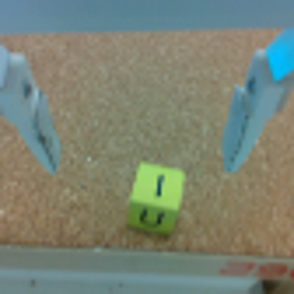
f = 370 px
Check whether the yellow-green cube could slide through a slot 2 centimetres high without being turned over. nope
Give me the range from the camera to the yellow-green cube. 24.6 centimetres
